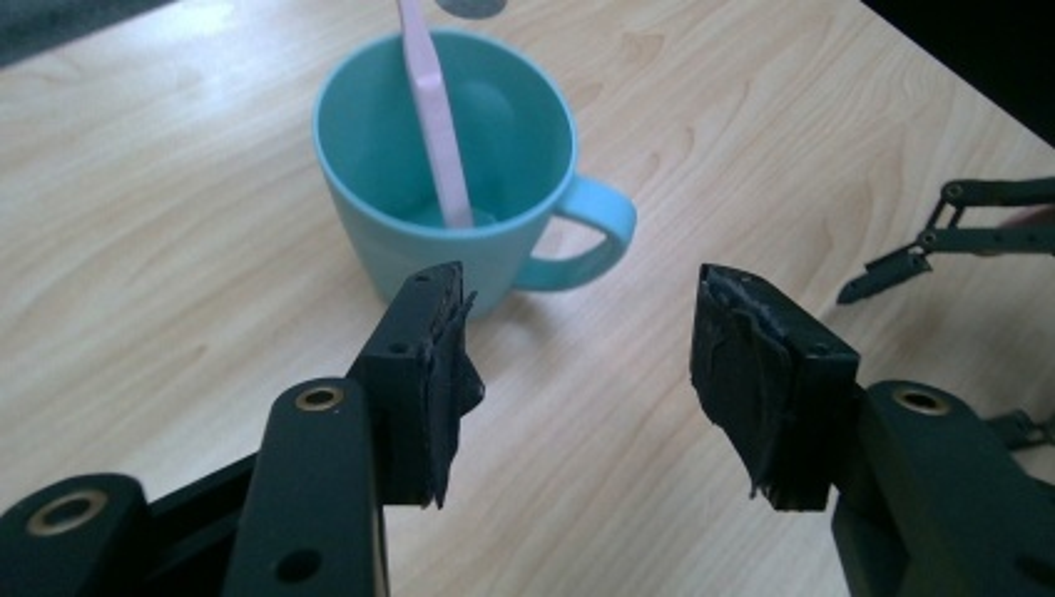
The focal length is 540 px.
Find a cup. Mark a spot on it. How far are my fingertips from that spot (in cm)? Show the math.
Where the fingertips would meet: at (573, 334), depth ≈ 11.4 cm
Cup: at (513, 125), depth ≈ 22.5 cm
Ahead = object depth − fingertip depth = 22.5 − 11.4 = 11.1 cm
Right of the fingertips ≈ -1.5 cm
Down from the fingertips ≈ -8.0 cm
Straight-line distance = √(ahead² + right² + down²) = √(11.1² + (-1.5)² + (-8.0)²) = 13.8 cm
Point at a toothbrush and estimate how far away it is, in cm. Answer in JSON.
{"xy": [419, 50], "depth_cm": 18.6}
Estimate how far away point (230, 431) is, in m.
0.224
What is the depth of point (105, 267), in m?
0.245
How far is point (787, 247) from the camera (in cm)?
31.4
